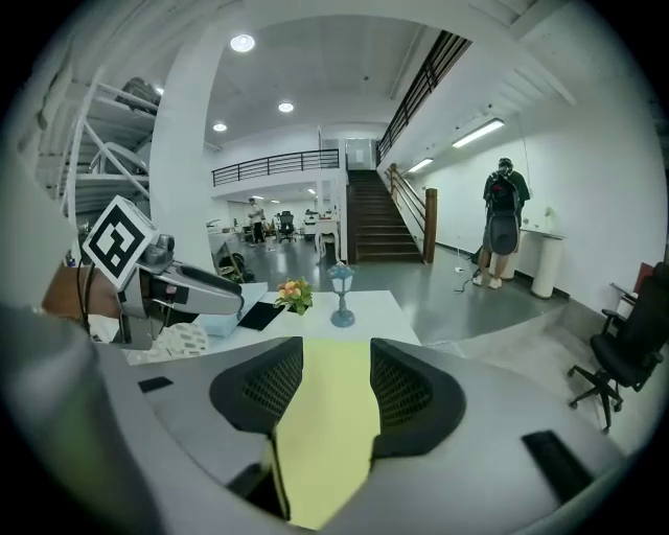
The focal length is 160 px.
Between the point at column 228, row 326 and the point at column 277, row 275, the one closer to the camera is the point at column 228, row 326.
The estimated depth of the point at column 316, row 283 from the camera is 6.7 ft.
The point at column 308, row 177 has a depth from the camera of 18.9 ft.
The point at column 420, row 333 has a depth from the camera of 3.5 ft.
